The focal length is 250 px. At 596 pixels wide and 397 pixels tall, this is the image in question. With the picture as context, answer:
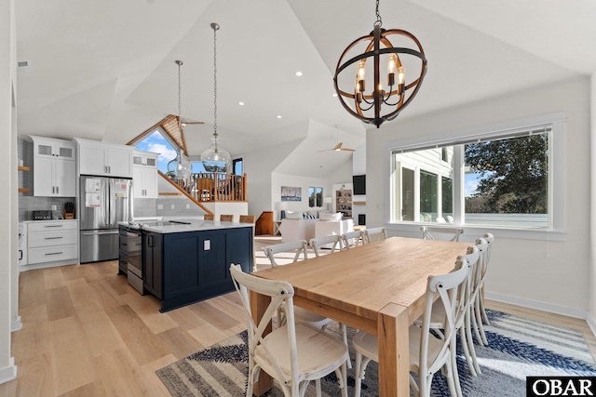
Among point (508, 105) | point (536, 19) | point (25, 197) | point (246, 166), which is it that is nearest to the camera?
point (536, 19)

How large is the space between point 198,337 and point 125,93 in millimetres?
5120

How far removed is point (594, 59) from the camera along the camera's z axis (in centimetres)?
232

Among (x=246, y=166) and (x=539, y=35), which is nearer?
(x=539, y=35)

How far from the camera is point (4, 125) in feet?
5.47

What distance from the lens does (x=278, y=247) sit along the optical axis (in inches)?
76.3

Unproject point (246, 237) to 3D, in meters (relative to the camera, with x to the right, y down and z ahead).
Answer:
(-0.77, 0.58, 3.77)

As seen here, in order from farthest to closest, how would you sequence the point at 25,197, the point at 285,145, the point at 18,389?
the point at 285,145, the point at 25,197, the point at 18,389

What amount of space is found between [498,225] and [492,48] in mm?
2080

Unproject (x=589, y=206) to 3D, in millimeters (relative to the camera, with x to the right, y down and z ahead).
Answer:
(2962, 85, 2580)

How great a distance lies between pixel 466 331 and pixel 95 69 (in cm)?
520

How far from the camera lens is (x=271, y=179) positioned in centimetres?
969

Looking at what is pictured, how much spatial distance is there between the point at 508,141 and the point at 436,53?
4.76ft

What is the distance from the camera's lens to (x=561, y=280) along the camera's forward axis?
2.73 meters

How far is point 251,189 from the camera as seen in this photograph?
10492 millimetres

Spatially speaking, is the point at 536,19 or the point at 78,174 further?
the point at 78,174

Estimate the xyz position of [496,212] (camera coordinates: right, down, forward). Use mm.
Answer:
(2586, 182, 3297)

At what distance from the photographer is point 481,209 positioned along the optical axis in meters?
3.41

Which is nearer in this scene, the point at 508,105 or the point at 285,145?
the point at 508,105

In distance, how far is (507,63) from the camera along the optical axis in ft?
9.00

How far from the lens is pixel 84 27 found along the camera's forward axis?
2555mm

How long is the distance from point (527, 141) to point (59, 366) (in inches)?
200

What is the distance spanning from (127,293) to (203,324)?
5.08 ft
